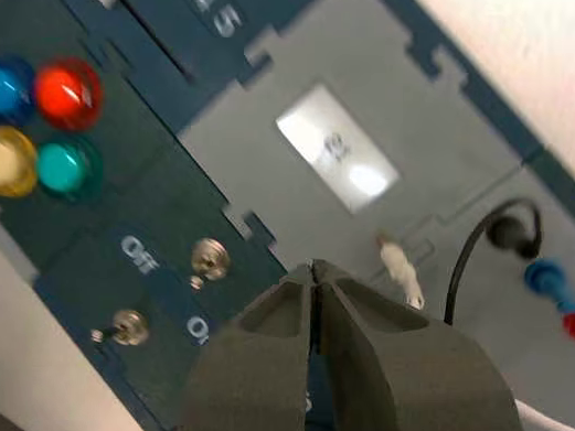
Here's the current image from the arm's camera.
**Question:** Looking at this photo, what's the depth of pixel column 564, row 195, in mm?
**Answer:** Roughly 174 millimetres.

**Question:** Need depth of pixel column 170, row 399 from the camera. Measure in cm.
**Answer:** Roughly 22 centimetres.

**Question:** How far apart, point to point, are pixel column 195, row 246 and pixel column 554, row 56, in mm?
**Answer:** 175 millimetres or so.

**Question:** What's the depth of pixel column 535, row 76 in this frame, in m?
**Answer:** 0.20 metres.

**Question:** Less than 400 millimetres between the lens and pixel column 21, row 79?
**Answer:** Yes.

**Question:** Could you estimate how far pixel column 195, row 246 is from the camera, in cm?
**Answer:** Looks like 21 centimetres.

